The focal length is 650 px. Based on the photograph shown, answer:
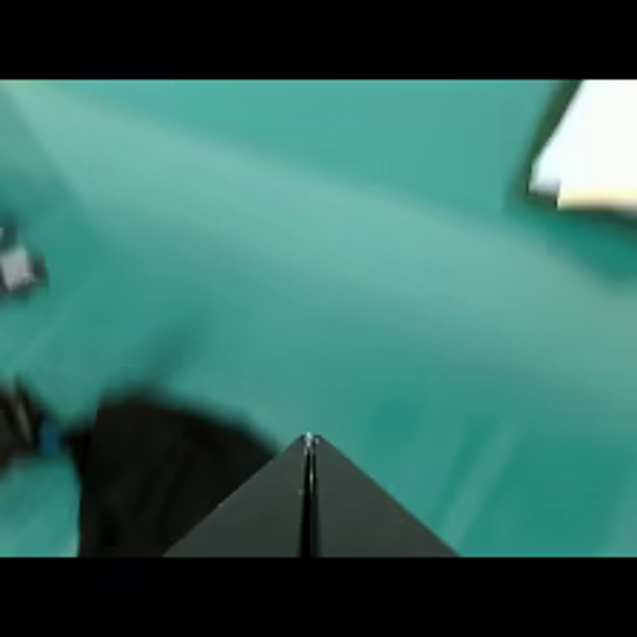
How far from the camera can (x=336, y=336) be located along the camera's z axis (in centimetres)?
61.3

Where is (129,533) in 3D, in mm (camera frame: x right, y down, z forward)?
(-124, 152, 551)

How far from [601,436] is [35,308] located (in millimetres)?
551

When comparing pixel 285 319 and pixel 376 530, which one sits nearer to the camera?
pixel 376 530

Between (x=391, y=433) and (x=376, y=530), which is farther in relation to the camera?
(x=391, y=433)

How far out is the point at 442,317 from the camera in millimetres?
606

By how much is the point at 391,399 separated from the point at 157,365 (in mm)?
223

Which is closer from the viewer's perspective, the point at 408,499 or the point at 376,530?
the point at 376,530

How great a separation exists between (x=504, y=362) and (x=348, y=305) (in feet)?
0.497

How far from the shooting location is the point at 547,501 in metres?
0.526

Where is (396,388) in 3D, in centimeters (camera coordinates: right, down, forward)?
(10.8, 3.1, 58.4)

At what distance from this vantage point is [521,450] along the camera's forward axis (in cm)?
54.6

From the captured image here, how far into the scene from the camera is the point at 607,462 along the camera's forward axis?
0.532m

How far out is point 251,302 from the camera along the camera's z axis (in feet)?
2.103

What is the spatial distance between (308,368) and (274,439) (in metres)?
0.074

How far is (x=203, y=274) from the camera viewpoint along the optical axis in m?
0.664

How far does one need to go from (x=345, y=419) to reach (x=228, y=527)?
1.530 ft

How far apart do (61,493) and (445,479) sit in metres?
0.337

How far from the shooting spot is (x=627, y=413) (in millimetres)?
544

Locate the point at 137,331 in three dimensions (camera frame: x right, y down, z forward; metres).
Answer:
(-0.138, -0.023, 0.648)

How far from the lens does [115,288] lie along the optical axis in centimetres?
67.3
